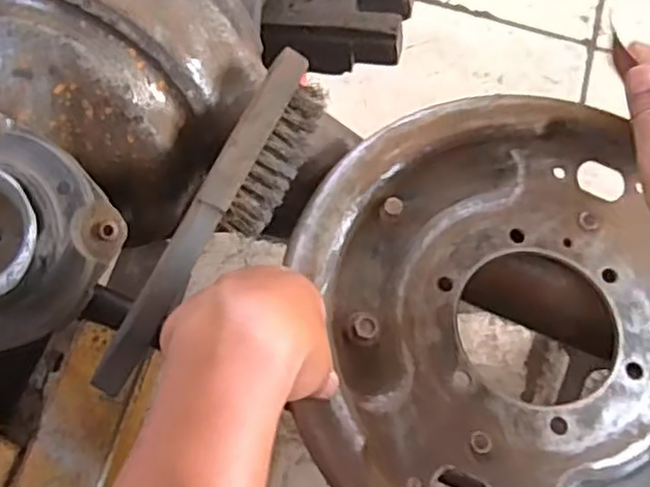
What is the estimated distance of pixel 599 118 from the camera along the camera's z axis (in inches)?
18.39

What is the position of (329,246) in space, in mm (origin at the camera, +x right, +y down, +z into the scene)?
(1, 1, 420)

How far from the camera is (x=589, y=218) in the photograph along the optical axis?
0.456 metres

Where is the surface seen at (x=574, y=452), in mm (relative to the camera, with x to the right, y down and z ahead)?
(136, 116, 410)

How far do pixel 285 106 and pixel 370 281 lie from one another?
4.82 inches

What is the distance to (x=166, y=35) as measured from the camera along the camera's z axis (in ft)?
1.314

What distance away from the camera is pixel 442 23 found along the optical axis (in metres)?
0.924

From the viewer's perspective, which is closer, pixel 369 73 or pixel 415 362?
pixel 415 362

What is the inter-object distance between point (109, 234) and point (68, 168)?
4.6 centimetres

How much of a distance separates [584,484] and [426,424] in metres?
0.090

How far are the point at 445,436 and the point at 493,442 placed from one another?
26 mm

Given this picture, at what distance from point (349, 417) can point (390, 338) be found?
0.055 metres

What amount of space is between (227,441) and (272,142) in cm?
21.9

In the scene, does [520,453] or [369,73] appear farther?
[369,73]

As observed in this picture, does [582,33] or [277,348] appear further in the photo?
[582,33]

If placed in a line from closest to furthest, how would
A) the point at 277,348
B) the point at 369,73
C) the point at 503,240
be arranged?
1. the point at 277,348
2. the point at 503,240
3. the point at 369,73

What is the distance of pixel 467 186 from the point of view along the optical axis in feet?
1.494

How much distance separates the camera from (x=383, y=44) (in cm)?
65.2

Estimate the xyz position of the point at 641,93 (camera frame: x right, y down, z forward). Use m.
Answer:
(0.169, -0.083, 0.399)

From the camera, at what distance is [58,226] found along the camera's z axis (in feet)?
1.216

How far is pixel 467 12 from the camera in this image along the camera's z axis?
938 mm

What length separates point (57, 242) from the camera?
36.9 centimetres

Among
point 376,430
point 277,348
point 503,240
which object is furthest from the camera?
point 503,240
